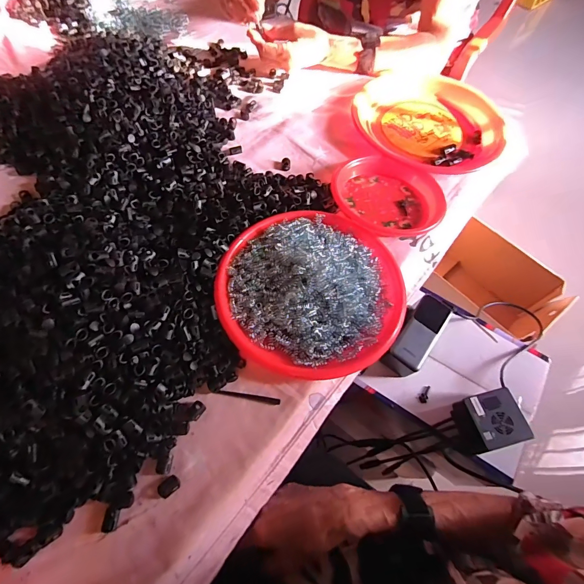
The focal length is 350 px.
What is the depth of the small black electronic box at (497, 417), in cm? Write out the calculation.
Opposite edges: (454, 448), (530, 426)
Real span: about 11.7 cm
Span in pixels = sqrt((530 - 454)^2 + (448 - 426)^2) = 79 px
Depth = focal length * real span / span in pixels = 350 * 11.7 / 79 = 51.8 cm
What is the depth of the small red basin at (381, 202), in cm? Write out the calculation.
Opposite edges: (332, 178), (442, 219)
Real span: about 17.6 cm
Span in pixels = sqrt((442 - 332)^2 + (219 - 178)^2) = 117 px
Depth = focal length * real span / span in pixels = 350 * 17.6 / 117 = 52.6 cm
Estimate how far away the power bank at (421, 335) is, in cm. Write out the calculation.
Opposite edges: (439, 300), (395, 373)
Real span: about 14.1 cm
Span in pixels = sqrt((439 - 395)^2 + (373 - 300)^2) = 85 px
Depth = focal length * real span / span in pixels = 350 * 14.1 / 85 = 58.1 cm
